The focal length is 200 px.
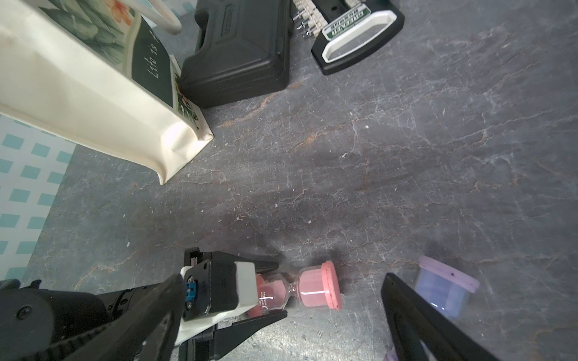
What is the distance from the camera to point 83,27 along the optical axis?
22.2cm

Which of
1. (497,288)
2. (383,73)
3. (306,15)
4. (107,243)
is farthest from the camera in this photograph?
(107,243)

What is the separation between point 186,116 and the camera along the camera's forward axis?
334 millimetres

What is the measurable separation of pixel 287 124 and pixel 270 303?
23.1cm

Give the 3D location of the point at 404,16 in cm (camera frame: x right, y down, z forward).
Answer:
(18.0, -22.0, 30.1)

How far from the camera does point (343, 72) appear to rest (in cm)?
31.2

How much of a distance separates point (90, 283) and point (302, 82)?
1.709ft

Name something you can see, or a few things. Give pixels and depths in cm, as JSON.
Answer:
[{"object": "canvas bag", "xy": [78, 93], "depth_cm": 24.5}, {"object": "purple hourglass", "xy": [444, 292], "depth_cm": 17.1}]

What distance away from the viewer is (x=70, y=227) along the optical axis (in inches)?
18.06

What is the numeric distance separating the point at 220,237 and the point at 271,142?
15.7 cm

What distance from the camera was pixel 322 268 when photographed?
211 mm

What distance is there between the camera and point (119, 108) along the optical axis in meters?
0.28

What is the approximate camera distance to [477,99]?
0.767ft

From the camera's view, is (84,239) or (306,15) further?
(84,239)

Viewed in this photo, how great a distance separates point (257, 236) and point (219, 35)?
12.54 inches

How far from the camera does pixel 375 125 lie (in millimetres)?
270

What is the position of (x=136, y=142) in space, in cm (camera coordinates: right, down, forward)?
(-23.2, -4.7, 31.7)

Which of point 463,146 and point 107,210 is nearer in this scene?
point 463,146
